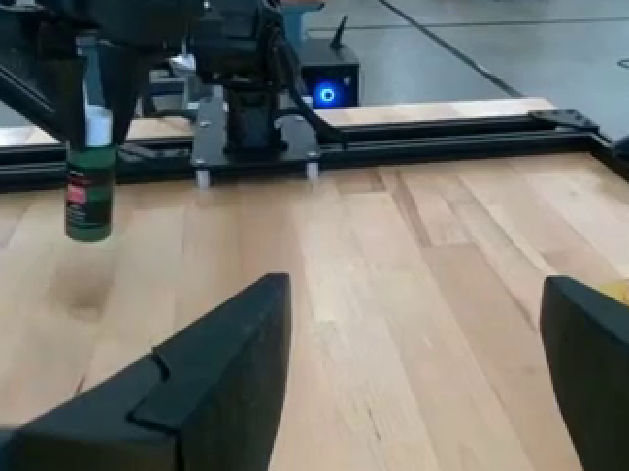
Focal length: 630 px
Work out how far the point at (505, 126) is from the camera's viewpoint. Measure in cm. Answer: approximately 71 cm
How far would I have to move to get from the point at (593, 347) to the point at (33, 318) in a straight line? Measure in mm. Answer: approximately 430 mm
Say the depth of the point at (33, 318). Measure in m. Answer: approximately 0.45 m
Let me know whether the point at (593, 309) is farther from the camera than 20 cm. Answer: no
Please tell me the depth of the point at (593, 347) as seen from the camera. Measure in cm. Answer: approximately 9 cm
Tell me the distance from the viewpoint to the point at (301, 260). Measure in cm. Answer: approximately 50 cm
